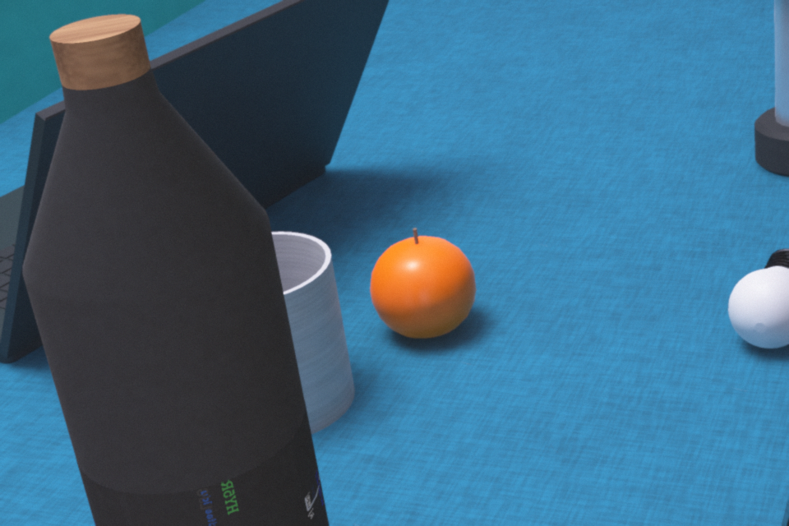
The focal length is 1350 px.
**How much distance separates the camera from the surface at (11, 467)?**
792 millimeters

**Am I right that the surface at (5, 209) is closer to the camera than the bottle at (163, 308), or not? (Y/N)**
N

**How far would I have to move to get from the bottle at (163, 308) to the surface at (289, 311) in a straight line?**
304 millimeters

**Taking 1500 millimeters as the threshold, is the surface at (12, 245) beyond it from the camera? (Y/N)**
N

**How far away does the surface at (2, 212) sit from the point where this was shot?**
1127 millimeters

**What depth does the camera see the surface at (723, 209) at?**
970 millimeters

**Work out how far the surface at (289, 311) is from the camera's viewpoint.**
745 millimeters

